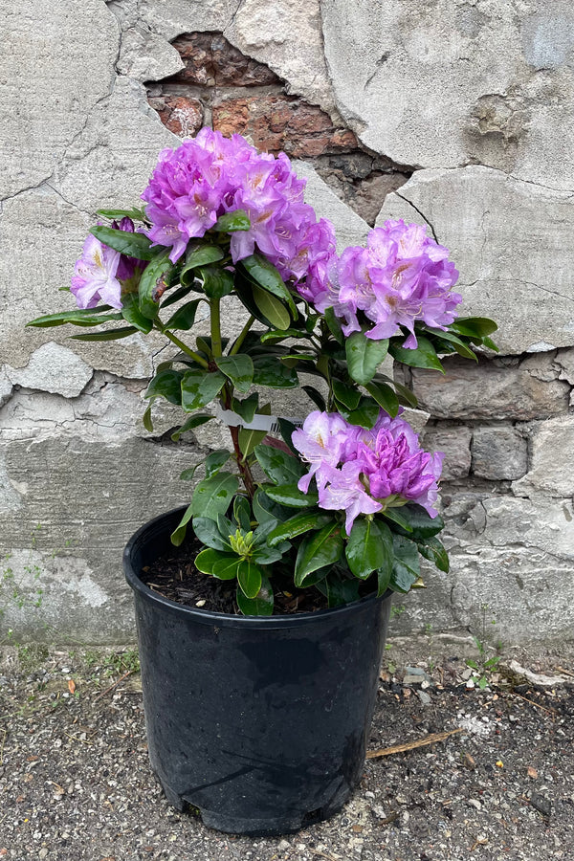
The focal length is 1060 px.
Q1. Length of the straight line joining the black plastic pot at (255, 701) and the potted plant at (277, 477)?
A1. 23.8 cm

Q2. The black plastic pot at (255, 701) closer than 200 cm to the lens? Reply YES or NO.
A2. YES

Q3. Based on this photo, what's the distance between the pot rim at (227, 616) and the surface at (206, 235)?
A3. 38.2 cm

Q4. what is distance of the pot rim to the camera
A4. 107.5 cm

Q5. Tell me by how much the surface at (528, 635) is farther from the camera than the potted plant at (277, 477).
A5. 38.8 cm

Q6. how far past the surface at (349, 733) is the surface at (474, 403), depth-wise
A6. 24.5 cm

